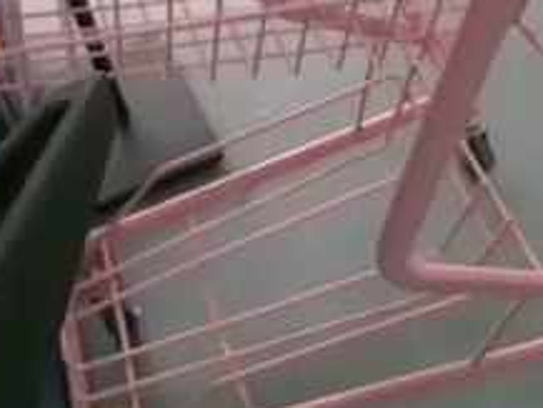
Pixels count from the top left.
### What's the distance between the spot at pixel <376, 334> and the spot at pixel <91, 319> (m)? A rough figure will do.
0.33 meters

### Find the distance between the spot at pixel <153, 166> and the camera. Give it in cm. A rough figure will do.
The spot at pixel <153, 166> sits about 120 centimeters away.

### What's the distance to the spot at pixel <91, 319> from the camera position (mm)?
Maybe 1000 millimeters.

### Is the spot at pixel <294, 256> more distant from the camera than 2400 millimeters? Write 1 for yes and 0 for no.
0

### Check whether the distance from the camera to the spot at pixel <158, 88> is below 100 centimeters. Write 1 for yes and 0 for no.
0

